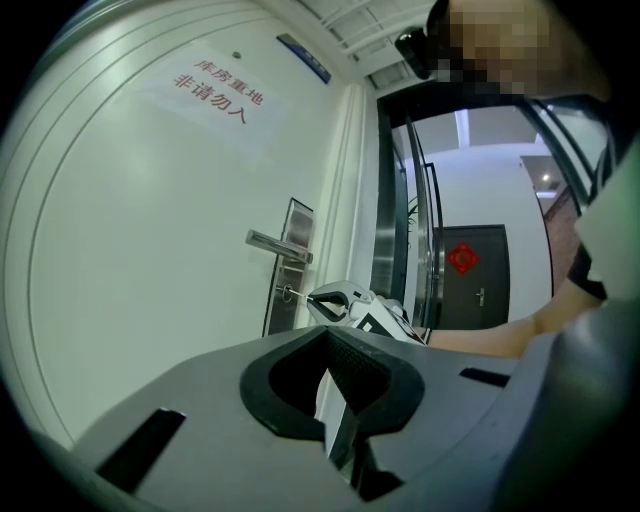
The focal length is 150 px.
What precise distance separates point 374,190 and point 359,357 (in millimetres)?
667

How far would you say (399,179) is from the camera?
2.364 feet

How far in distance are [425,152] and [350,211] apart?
4.789 meters

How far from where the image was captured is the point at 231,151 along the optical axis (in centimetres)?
22.1

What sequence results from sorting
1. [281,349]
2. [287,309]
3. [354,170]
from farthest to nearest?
[354,170]
[287,309]
[281,349]

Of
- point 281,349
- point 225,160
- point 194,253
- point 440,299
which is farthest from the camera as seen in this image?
point 440,299

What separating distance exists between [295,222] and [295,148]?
0.194 m

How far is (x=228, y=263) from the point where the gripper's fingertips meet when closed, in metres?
0.208

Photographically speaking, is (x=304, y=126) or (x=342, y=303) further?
(x=304, y=126)

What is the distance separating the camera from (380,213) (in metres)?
0.619

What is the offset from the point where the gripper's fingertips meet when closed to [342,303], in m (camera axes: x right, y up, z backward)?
(0.026, -0.028, -0.133)

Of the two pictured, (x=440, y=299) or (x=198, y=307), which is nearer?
(x=198, y=307)

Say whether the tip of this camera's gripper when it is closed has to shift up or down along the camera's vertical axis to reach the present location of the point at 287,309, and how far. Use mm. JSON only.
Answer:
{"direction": "down", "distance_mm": 63}

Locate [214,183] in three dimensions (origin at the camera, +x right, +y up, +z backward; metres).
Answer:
(-0.179, 0.119, -0.207)

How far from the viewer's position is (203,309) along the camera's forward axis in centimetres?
19.6

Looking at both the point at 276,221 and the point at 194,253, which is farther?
the point at 276,221

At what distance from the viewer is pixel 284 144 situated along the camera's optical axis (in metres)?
0.304

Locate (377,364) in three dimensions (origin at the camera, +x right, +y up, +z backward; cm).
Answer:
(2.6, -5.3, -6.0)

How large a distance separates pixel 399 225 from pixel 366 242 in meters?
0.230

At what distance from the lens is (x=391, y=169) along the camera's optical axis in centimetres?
65.7

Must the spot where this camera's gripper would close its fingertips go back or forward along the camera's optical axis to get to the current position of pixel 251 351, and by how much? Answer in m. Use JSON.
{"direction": "back", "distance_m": 0.044}

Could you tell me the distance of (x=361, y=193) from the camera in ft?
1.507

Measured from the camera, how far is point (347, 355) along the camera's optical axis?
0.263 ft

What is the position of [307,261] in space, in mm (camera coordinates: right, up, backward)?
(-28, -13, -286)

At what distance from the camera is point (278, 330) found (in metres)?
0.289

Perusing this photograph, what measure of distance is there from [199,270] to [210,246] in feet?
0.136

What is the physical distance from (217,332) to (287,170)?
0.356 metres
